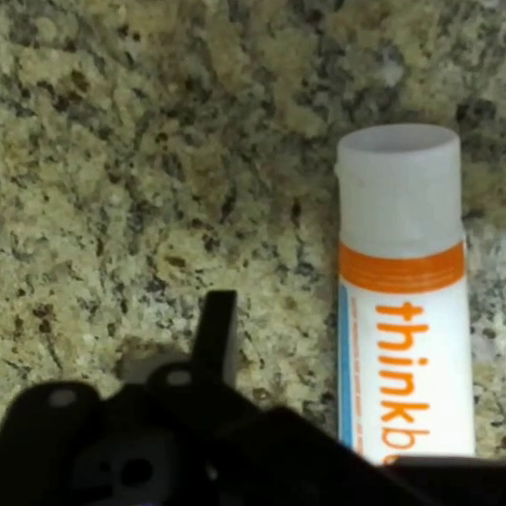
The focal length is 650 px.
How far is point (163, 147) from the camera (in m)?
0.22
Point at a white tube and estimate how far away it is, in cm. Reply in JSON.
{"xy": [403, 292], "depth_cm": 18.3}
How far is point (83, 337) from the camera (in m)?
0.25
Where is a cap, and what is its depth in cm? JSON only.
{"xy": [399, 159], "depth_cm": 17.1}
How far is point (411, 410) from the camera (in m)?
0.20
